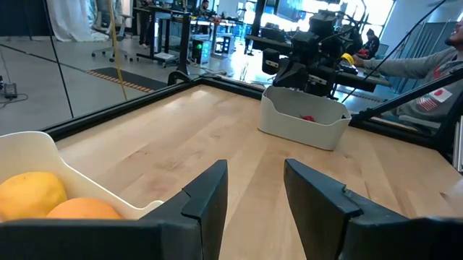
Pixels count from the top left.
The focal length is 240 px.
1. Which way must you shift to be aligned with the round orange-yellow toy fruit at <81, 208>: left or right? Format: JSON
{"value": "left"}
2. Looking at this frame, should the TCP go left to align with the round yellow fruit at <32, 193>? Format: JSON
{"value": true}
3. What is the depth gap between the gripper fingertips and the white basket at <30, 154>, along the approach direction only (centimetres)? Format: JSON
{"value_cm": 11}
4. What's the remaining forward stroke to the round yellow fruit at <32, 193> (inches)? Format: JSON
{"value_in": 3}
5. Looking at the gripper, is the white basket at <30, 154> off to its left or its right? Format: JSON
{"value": "left"}
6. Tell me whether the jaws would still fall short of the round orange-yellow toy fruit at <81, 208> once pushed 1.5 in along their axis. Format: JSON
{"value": true}
